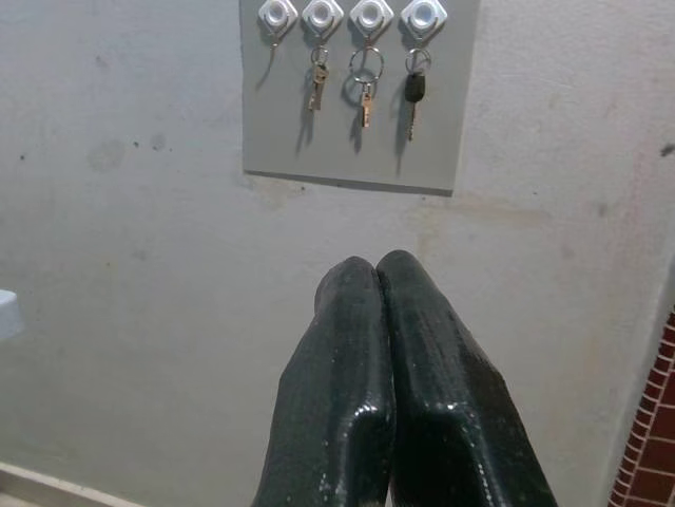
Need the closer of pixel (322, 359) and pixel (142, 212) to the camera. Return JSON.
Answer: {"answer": "pixel (322, 359)"}
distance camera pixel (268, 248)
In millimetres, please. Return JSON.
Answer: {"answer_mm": 650}
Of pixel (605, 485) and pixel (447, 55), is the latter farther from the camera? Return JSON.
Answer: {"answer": false}
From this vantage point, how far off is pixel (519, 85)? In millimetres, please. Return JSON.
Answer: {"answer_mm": 502}
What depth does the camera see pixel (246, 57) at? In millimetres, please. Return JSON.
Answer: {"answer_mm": 570}
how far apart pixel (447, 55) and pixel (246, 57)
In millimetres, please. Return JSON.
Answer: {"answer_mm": 261}
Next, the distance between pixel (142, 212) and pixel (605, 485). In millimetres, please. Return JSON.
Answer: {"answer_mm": 813}
